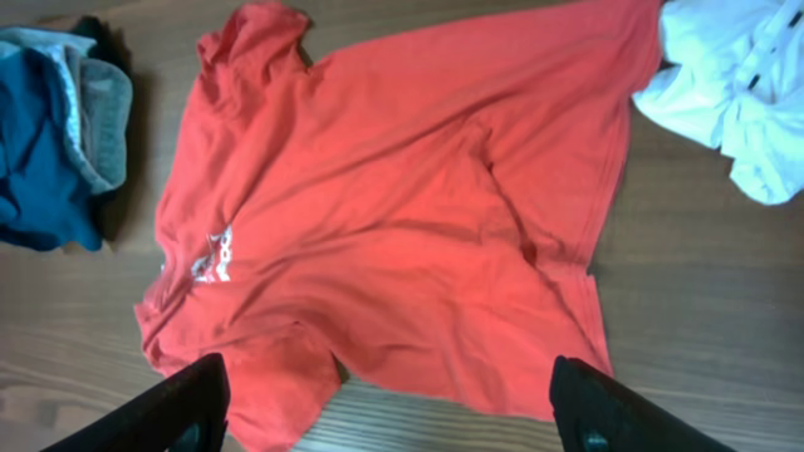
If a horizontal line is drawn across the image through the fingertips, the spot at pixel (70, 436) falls below it.
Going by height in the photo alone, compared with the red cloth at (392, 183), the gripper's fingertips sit lower.
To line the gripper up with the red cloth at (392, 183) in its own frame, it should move 0.4 in left and 3.2 in down.
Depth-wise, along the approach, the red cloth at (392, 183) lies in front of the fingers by 14.8 in.
